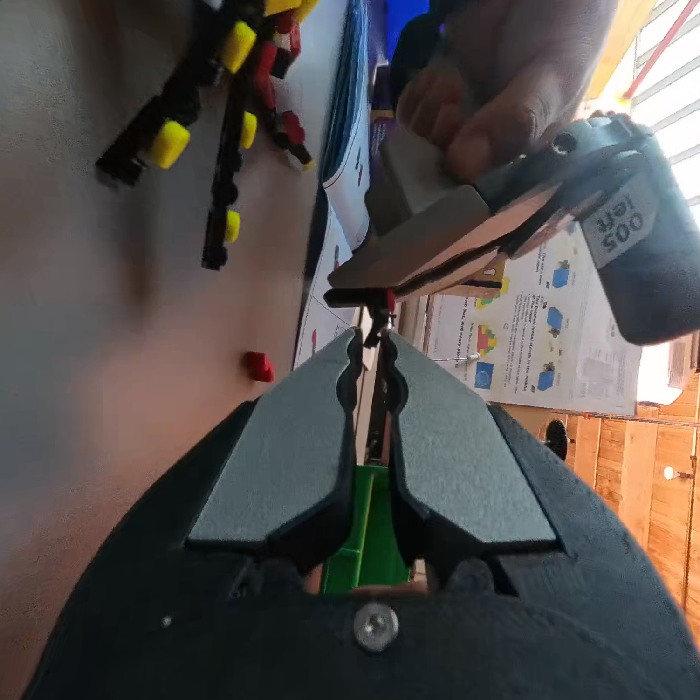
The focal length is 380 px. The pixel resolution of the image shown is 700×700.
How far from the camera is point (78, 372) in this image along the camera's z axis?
0.288 feet

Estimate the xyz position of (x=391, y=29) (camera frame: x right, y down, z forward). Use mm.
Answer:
(44, -315, 384)

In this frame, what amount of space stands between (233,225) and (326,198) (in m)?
0.174

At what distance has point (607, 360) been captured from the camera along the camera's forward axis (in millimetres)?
531

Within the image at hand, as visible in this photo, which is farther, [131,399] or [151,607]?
[131,399]

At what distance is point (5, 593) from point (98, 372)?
4.7cm

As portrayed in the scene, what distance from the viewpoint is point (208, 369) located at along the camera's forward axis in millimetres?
139

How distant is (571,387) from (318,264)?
41.1cm

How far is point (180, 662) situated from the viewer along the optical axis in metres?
0.046

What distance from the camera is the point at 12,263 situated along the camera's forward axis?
2.88 inches

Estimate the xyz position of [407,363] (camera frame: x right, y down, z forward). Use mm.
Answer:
(18, 4, 110)

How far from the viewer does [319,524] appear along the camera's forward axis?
6.7 cm

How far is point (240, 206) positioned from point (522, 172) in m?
0.108

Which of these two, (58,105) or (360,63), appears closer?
(58,105)

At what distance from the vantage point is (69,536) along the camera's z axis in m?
0.089

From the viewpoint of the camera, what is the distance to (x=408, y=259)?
144 mm

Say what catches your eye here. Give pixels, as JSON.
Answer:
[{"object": "green bin", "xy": [361, 525]}]

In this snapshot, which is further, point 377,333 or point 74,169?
point 377,333
